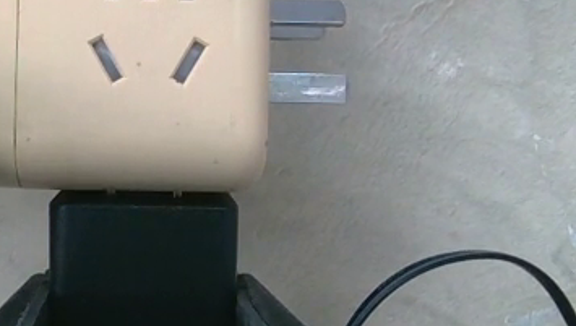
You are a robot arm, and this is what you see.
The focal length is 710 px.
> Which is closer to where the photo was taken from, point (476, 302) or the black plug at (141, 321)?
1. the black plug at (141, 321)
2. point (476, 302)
1
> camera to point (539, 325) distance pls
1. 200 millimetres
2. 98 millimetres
1
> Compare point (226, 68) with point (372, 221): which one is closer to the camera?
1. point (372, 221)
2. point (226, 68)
2
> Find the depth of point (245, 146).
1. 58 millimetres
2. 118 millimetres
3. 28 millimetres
2
